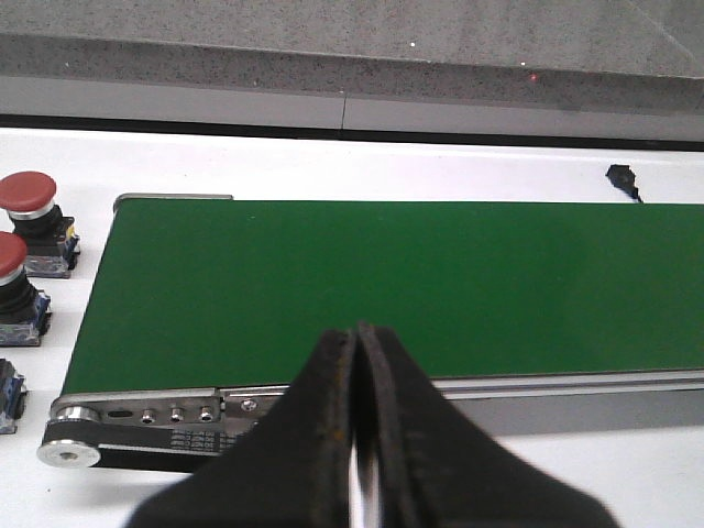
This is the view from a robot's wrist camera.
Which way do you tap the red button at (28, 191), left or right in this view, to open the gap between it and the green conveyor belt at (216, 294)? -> left
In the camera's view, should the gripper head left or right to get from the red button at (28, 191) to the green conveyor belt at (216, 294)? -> right
